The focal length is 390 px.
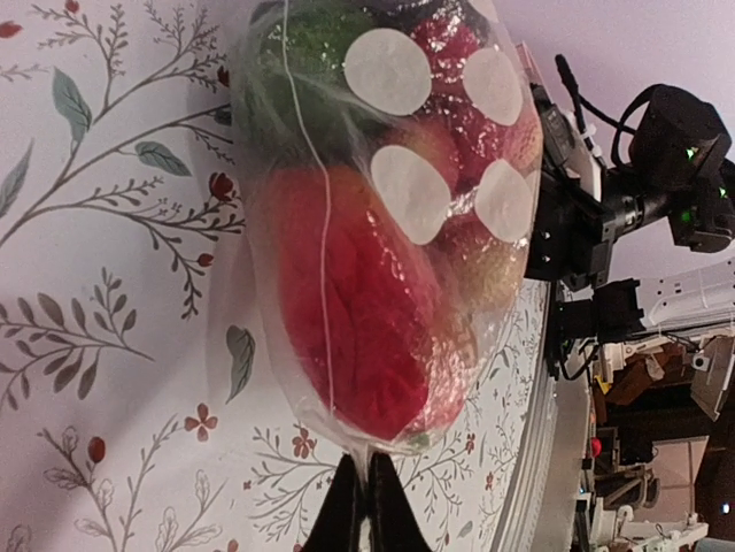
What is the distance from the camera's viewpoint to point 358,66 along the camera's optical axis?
10.4 cm

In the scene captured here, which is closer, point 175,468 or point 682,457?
point 175,468

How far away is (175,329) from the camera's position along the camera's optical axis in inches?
4.72

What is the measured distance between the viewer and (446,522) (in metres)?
0.235

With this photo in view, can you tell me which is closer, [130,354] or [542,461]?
[130,354]

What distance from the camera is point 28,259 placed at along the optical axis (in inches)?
3.28

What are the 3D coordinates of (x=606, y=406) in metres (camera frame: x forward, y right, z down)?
(3.678, 2.757, 1.538)

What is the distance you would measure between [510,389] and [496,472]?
0.088 meters

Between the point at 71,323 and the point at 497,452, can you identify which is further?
the point at 497,452

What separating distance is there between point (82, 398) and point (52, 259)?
42mm

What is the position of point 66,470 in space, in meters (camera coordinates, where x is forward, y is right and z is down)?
(0.080, -0.086, 0.058)

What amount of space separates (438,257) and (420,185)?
2.0 cm

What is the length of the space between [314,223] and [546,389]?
0.508 metres

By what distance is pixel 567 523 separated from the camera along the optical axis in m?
0.605

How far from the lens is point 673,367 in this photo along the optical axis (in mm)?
3438

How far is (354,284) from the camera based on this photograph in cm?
9.5

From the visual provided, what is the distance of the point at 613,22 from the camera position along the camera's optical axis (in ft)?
1.455
